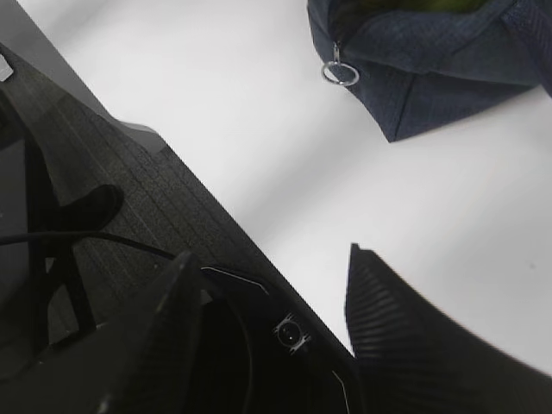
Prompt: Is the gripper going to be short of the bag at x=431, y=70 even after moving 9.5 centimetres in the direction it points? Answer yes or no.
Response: Yes

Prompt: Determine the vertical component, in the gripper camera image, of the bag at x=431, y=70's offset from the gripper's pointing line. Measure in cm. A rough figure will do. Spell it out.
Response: Up: three centimetres

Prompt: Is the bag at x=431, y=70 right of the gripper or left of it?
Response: Right

